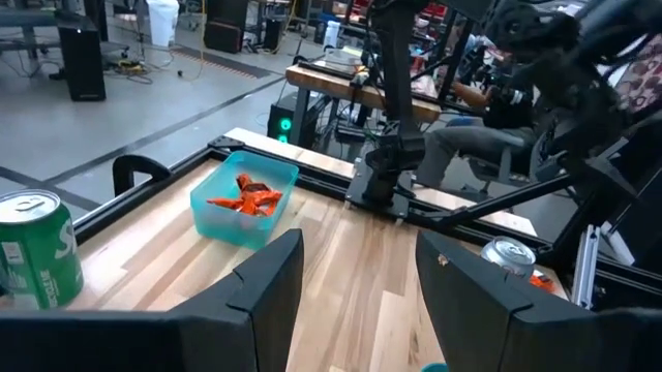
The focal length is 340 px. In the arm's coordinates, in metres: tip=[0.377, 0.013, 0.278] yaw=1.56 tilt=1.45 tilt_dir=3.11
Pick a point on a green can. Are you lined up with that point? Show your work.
Green can: at (37, 251)
Going straight down, the gripper lands: below the image
Gap right in the image ≈ -0.259 m
Gap up in the image ≈ 0.163 m
Image right, in the arm's axes = (cos(yaw), sin(yaw)) = (cos(1.56), sin(1.56)) = (0.011, 1.000)
Image up, in the arm's axes = (-sin(yaw), cos(yaw)) = (-1.000, 0.011)
Move = gap right × image right + gap up × image up = -0.259 × (0.011, 1.000) + 0.163 × (-1.000, 0.011) = (-0.166, -0.257) m
Goal = tip + move = (0.377, 0.013) + (-0.166, -0.257) = (0.211, -0.244) m
Length of the move = √((-0.166)² + (-0.257)²) = 0.306 m
Lined up (within 0.02 m)? 0.306 ≥ 0.02, so no
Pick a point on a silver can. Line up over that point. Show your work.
Silver can: at (508, 253)
Going straight down, the gripper lands: below the image
Gap right in the image ≈ 0.253 m
Gap up in the image ≈ 0.259 m
Image right, in the arm's axes = (cos(yaw), sin(yaw)) = (cos(1.56), sin(1.56)) = (0.011, 1.000)
Image up, in the arm's axes = (-sin(yaw), cos(yaw)) = (-1.000, 0.011)
Move = gap right × image right + gap up × image up = 0.253 × (0.011, 1.000) + 0.259 × (-1.000, 0.011) = (-0.256, 0.256) m
Goal = tip + move = (0.377, 0.013) + (-0.256, 0.256) = (0.121, 0.269) m
Length of the move = √((-0.256)² + 0.256²) = 0.362 m
Lined up before moving (within 0.02 m)? 0.362 ≥ 0.02, so no
